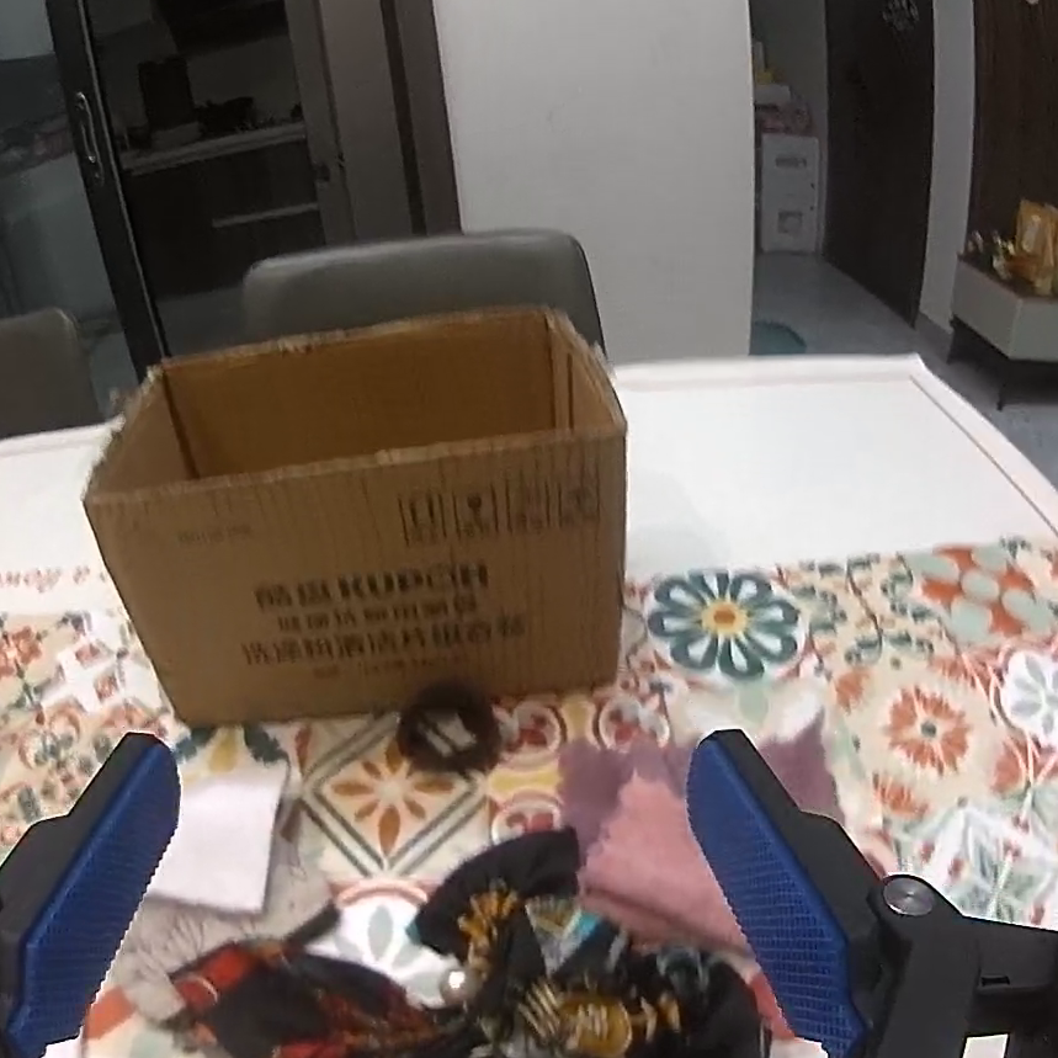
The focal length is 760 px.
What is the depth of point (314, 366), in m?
0.420
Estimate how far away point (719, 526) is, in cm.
47.9
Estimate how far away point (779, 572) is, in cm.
43.4
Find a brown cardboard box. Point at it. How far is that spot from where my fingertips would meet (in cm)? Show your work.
Where the fingertips would meet: at (438, 742), depth: about 12.9 cm
Brown cardboard box: at (328, 525), depth: about 30.8 cm
Ahead = object depth - fingertip depth = 30.8 - 12.9 = 17.9 cm
Right of the fingertips: about -4.3 cm
Down from the fingertips: about -4.0 cm
Distance = sqrt(ahead^2 + right^2 + down^2) = sqrt(17.9^2 + (-4.3)^2 + (-4.0)^2) = 18.8 cm
